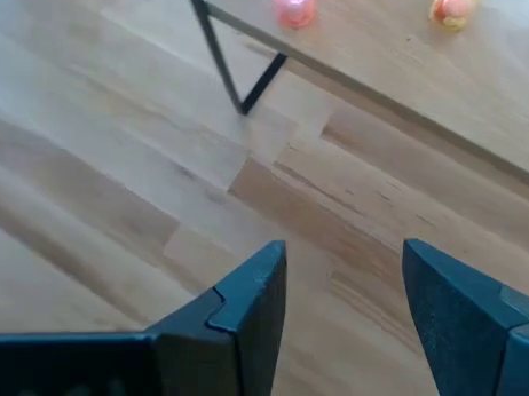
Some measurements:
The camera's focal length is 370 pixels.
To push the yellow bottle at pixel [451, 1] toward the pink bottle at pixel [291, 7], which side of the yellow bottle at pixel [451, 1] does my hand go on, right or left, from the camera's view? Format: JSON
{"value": "right"}
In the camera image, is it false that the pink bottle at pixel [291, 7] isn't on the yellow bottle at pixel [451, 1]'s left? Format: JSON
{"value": "yes"}
